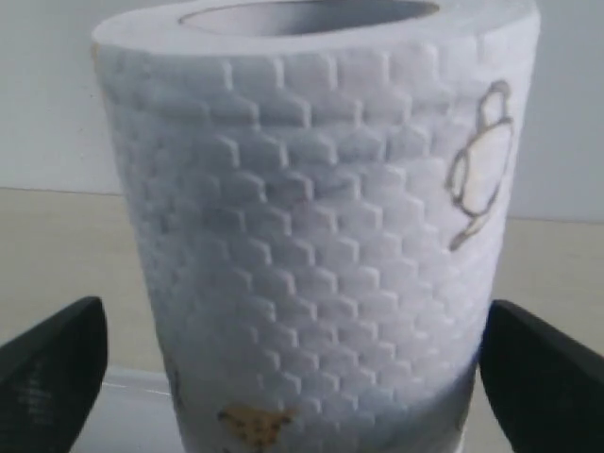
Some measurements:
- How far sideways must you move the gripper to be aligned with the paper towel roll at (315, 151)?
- Right 2 millimetres.
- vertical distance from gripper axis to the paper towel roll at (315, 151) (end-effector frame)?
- Up 57 millimetres.
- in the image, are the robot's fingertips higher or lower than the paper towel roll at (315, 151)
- Lower.
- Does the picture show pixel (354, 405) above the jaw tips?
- No.
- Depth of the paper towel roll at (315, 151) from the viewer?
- Approximately 63 millimetres.
